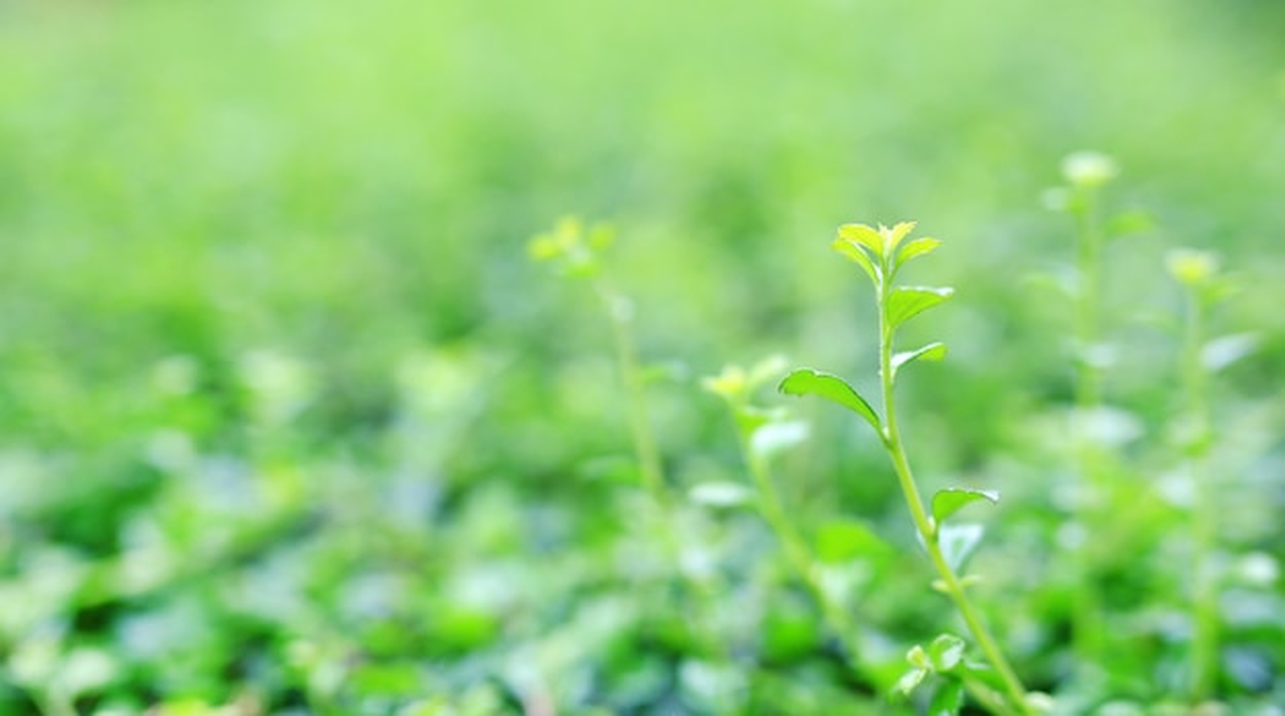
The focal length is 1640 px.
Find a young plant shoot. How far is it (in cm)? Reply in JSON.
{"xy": [1199, 446], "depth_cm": 39.1}
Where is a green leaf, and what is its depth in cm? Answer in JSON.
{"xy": [830, 392], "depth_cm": 32.0}
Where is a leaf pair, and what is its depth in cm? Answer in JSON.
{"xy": [881, 249], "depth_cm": 31.8}
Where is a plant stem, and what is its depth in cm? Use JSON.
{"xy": [1080, 425], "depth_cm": 44.9}
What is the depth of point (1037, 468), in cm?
52.1
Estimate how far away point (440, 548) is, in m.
0.522
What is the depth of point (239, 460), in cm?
57.6
